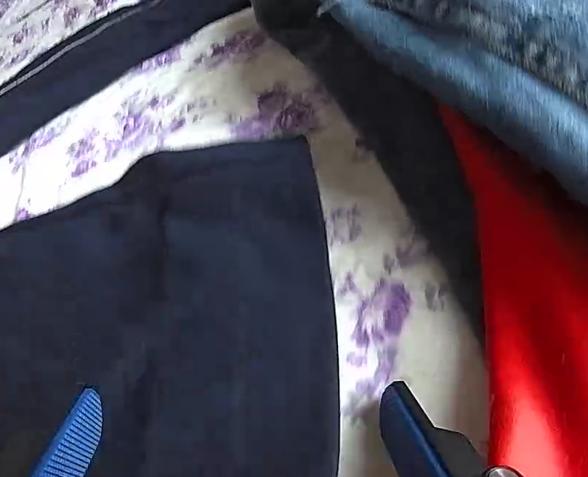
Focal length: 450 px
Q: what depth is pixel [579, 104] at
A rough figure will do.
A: 96 millimetres
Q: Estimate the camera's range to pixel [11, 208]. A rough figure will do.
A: 247 millimetres
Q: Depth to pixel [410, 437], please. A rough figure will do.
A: 90 millimetres
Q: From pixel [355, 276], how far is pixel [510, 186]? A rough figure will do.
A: 58 millimetres
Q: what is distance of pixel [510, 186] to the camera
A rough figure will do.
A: 124 millimetres
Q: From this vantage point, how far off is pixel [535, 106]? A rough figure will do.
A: 101 millimetres
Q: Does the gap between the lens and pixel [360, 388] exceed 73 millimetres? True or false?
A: True
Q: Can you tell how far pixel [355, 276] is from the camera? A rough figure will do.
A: 147 millimetres
